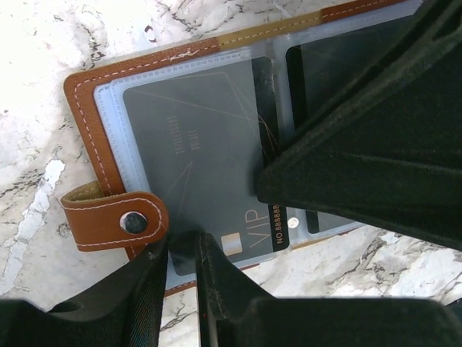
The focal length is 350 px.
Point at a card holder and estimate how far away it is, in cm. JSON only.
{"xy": [98, 204], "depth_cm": 12.2}
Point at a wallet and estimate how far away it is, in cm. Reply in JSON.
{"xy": [190, 110], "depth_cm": 13.0}
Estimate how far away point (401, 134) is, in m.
0.10
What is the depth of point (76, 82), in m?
0.12
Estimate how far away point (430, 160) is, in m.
0.10
